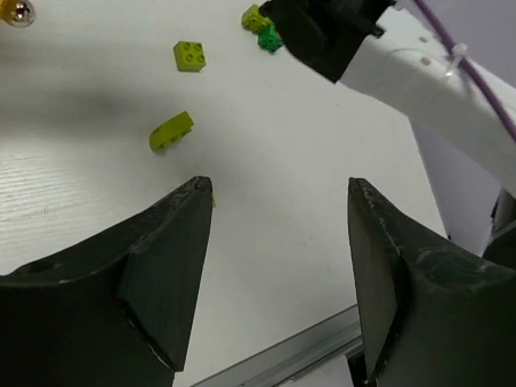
Question for the scene: gripper goes 9.8 inches ahead in its facing direction — is the yellow-green lego @ (190, 55) still beyond it?
Answer:
Yes.
So is the yellow-green lego @ (190, 55) left of the fingers, or right of them?
Answer:
Left.
